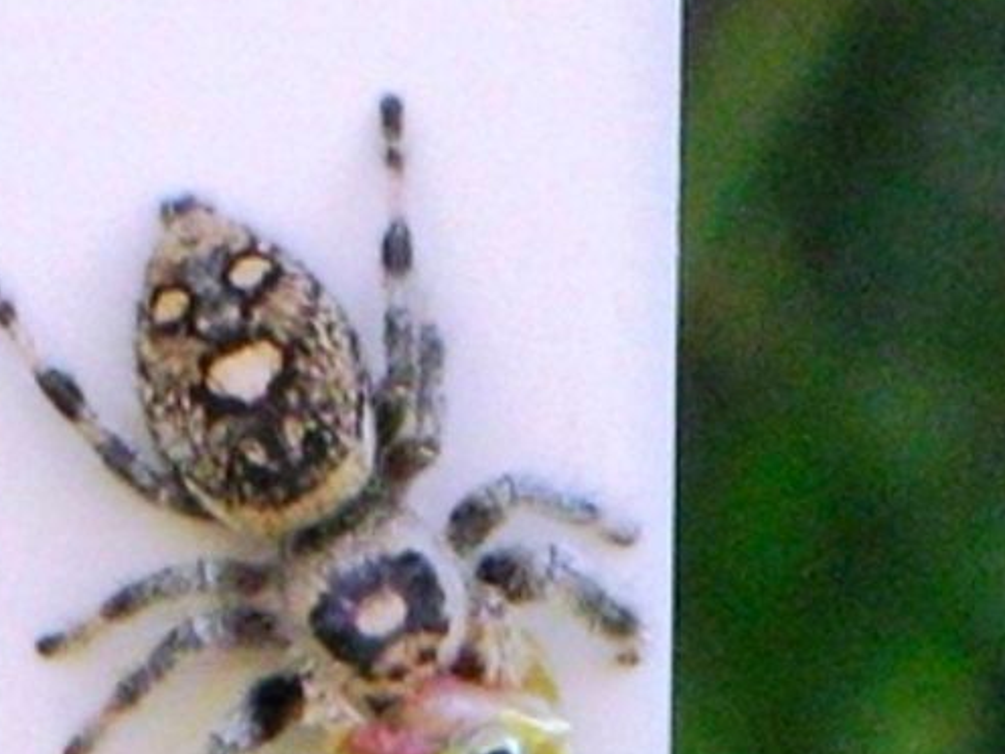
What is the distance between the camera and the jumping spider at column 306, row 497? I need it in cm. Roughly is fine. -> 18
